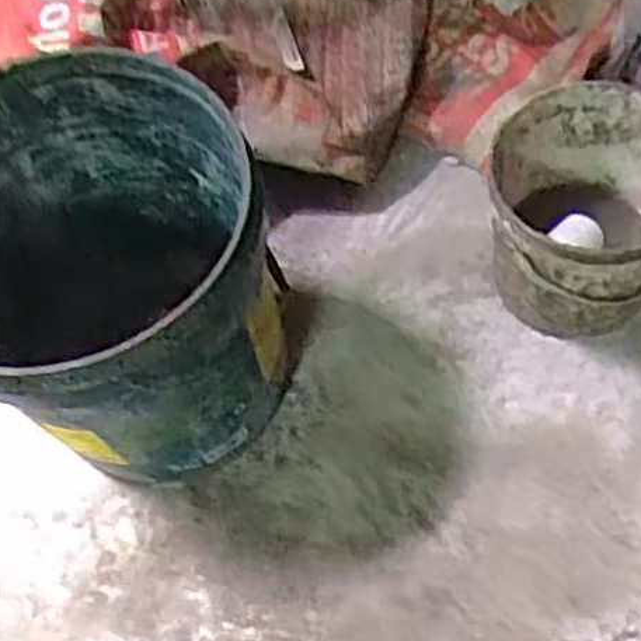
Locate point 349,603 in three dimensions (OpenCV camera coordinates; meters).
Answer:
(0.029, 0.281, 0.891)

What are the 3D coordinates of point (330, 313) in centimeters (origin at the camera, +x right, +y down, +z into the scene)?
(1.2, -0.7, 106.0)

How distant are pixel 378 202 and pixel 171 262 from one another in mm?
257

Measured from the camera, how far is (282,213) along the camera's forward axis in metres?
1.126

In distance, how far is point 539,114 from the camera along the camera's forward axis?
0.931m

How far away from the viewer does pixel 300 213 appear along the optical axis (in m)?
1.129

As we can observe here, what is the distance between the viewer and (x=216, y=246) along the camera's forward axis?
1020 mm

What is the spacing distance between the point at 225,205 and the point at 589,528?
493 mm

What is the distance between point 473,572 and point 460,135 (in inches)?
20.73

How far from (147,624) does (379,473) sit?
27.8 cm

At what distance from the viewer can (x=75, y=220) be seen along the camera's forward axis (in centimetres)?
100.1

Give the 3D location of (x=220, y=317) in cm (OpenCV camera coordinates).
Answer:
(-7.8, -0.1, 74.4)

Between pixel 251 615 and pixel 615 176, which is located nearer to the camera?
pixel 251 615

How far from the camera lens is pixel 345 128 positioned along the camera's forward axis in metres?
1.051

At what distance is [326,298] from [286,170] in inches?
6.15

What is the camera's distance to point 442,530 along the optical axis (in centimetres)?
91.3

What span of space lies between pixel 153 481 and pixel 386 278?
34.8 centimetres

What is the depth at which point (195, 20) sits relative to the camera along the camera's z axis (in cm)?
105.5

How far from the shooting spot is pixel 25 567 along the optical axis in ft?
3.128
